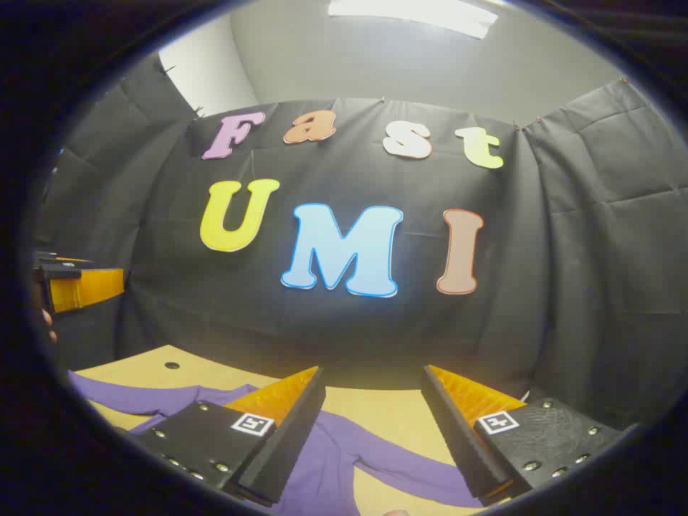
distance from the spot at pixel (269, 186) to the spot at pixel (337, 295) (m)? No need to be exact. Return JSON. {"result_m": 0.49}
What's the camera depth reading for the spot at pixel (269, 186) (m)? No need to be exact. Return JSON. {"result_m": 0.77}
Next, the distance between the spot at pixel (375, 365) and the spot at pixel (438, 282). Use m. No need to be exact. Return JSON. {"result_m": 0.34}
Which is more close to camera, the spot at pixel (411, 136) or the spot at pixel (375, 365)? Return JSON. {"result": "spot at pixel (375, 365)"}
Estimate depth: the spot at pixel (337, 295). Use m. No need to be exact. Return JSON. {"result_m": 0.65}
Seen from the camera, which is farther off, the spot at pixel (438, 282) or the spot at pixel (316, 161)? Return JSON. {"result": "spot at pixel (316, 161)"}
Could you check if the spot at pixel (286, 164) is closer to the camera than 1 m? Return JSON. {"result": true}
Find the distance between the spot at pixel (411, 136) and the spot at pixel (286, 164). Use m. No need to be exact. Return JSON. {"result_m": 0.51}
